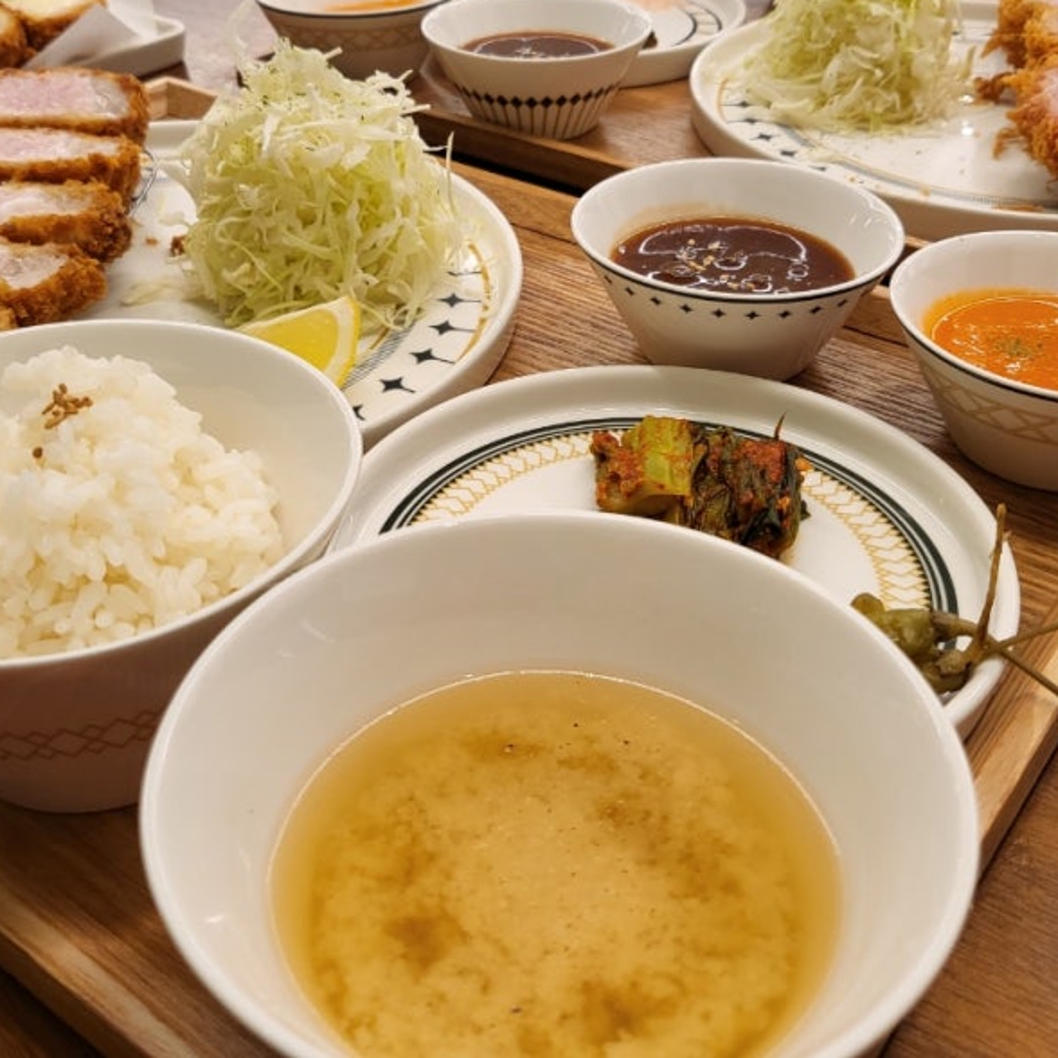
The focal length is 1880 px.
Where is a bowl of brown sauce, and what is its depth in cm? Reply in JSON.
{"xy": [735, 260], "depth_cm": 55.6}
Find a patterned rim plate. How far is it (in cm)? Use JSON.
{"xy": [846, 484], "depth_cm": 49.8}
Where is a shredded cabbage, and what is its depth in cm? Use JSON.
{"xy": [317, 197], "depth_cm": 58.1}
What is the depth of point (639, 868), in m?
0.399
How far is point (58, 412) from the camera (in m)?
0.442
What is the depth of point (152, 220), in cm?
64.4
